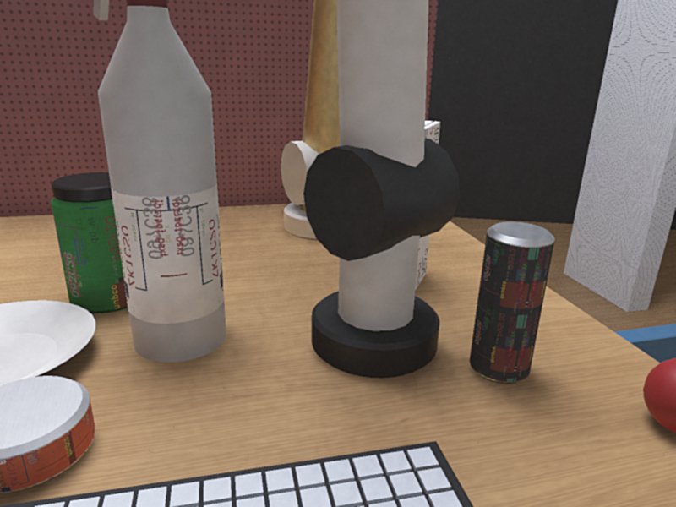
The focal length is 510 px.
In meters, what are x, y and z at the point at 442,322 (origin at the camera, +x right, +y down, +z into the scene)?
(0.112, 0.074, 0.548)

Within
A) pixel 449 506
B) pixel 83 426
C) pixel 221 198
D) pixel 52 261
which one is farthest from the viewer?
pixel 221 198

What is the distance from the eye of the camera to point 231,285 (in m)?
0.622

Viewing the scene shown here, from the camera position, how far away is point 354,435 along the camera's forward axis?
1.253ft

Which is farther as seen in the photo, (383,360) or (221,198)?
(221,198)

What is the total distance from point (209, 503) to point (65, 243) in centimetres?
33.3

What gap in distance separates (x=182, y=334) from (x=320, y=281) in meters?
0.217

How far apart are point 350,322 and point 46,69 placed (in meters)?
0.659

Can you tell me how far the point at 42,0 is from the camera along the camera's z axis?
2.479ft

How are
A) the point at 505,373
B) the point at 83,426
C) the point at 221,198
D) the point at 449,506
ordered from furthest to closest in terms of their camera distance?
1. the point at 221,198
2. the point at 505,373
3. the point at 83,426
4. the point at 449,506

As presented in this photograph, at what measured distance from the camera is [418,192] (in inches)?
16.19

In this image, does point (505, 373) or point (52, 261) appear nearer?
point (505, 373)

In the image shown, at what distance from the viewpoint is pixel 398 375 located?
0.449 meters

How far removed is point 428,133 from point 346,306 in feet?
0.711

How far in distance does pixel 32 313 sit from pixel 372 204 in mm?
368

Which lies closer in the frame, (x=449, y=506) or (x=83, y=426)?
(x=449, y=506)

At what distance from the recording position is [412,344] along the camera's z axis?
444 millimetres

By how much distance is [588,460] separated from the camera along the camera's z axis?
0.364 m

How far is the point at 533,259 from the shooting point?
40.0 cm

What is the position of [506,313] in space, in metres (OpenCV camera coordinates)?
(0.138, 0.049, 0.419)

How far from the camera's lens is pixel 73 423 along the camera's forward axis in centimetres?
34.0

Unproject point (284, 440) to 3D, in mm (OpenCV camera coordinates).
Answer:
(-39, 137, 375)
